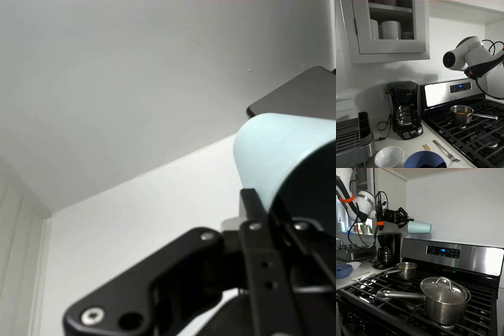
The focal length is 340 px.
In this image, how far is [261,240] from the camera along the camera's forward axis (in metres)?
0.113

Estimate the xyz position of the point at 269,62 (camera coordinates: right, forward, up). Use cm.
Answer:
(25.4, 83.8, 26.3)

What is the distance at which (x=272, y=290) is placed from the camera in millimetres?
84

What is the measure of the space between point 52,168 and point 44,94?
196mm

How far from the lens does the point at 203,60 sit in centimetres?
79.9

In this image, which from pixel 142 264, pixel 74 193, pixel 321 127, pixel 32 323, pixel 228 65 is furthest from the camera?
pixel 74 193

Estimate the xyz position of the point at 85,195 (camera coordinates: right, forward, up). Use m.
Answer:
(-0.220, 0.946, -0.075)

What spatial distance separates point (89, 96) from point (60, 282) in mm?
412

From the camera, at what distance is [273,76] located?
0.862 m

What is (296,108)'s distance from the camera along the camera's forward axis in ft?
2.200

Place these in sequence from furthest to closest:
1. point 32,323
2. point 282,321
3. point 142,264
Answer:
point 32,323 > point 142,264 > point 282,321

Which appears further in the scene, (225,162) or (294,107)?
(225,162)

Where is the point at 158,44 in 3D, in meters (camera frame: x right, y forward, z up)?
(-0.021, 0.757, 0.272)

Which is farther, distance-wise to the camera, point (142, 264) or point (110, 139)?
point (110, 139)

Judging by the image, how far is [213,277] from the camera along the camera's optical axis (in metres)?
0.122

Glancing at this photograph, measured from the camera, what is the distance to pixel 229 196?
76.7cm

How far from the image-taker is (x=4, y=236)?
0.726 metres

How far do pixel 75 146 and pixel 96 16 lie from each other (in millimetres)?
307

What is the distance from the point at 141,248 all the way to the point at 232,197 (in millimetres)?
228

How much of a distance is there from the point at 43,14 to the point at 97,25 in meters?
0.101

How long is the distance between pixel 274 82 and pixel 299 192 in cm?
71.2

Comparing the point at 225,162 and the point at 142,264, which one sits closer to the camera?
the point at 142,264

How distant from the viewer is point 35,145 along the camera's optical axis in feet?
2.730
